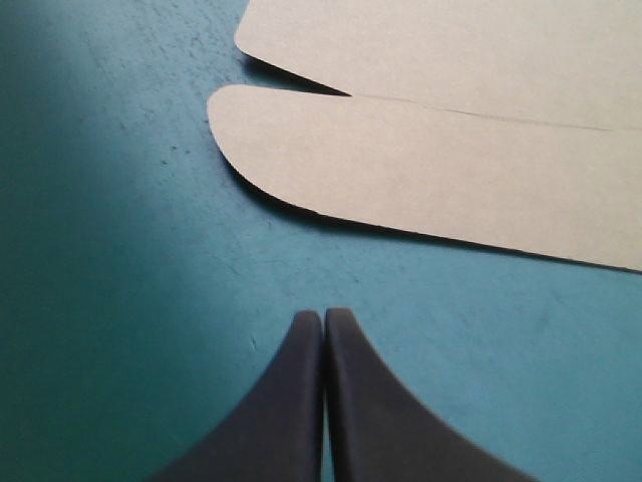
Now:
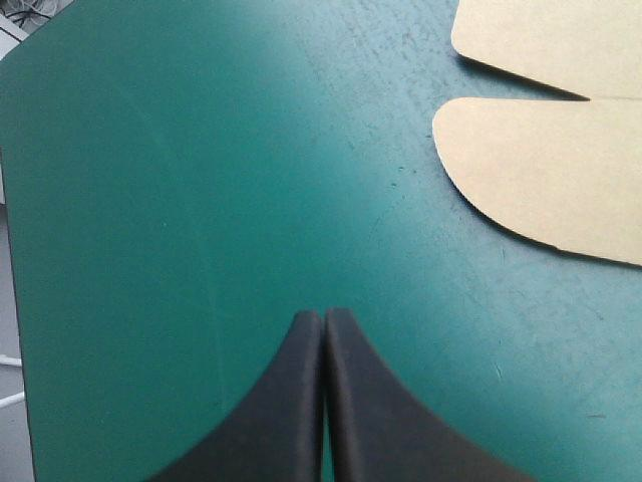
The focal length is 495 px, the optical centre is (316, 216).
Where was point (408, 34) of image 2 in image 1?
[197, 38]
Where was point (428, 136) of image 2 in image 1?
[206, 121]
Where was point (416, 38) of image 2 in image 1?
[205, 42]
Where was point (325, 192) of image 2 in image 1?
[84, 170]
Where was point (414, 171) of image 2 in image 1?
[188, 151]
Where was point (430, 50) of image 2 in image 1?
[217, 52]
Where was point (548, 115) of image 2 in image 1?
[317, 106]
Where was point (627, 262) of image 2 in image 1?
[379, 226]
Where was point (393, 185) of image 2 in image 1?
[163, 163]
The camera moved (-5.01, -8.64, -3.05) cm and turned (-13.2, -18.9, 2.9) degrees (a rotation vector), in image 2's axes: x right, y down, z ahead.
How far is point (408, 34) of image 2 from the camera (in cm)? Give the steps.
In image 1: (197, 38)
Lens distortion: small
With the camera's turn undone = (197, 38) rotated by (13.2, 18.9, -2.9) degrees = (347, -95)
Parallax in y = -95 - 34 = -129 px
Pixels from centre = -95 - 216 = -311 px
Depth = (focal length * move down - pixels from centre * move ahead) / parallax = (495 * (-8.64) - (-311) * (-3.05)) / (-129) = (-4276.8 - 948.55) / (-129) = -5225.35 / (-129) = 40.5 cm
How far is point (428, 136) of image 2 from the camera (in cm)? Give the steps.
In image 1: (206, 121)
Lens distortion: small
With the camera's turn undone = (206, 121) rotated by (13.2, 18.9, -2.9) degrees = (362, -1)
Parallax in y = -1 - 136 = -137 px
Pixels from centre = -1 - 216 = -217 px
Depth = (focal length * move down - pixels from centre * move ahead) / parallax = (495 * (-8.64) - (-217) * (-3.05)) / (-137) = (-4276.8 - 661.85) / (-137) = -4938.65 / (-137) = 36.0 cm
